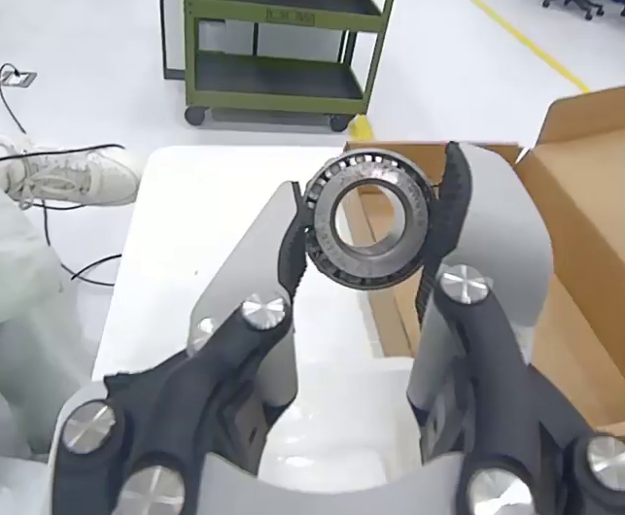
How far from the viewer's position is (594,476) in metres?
0.068

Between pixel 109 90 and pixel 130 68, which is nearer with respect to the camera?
pixel 109 90

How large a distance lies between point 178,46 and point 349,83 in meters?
0.675

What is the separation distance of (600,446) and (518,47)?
2.772 metres

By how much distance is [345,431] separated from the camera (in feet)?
1.112

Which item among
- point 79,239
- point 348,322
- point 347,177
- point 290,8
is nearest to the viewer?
point 347,177

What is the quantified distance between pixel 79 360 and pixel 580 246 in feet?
2.193

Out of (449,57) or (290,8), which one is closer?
(290,8)

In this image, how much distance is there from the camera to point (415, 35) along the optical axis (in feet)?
7.520

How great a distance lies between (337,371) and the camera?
273 mm

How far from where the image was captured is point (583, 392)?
0.372 m

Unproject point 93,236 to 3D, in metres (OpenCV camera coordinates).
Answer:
(-0.564, -0.058, 1.229)

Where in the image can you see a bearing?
(368, 231)

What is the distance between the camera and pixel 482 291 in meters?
0.087

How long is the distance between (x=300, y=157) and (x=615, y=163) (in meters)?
0.354

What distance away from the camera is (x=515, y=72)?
2102 mm

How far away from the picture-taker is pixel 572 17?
2814 millimetres

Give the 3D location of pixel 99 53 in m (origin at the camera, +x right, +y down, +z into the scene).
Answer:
(-0.903, -0.848, 1.880)
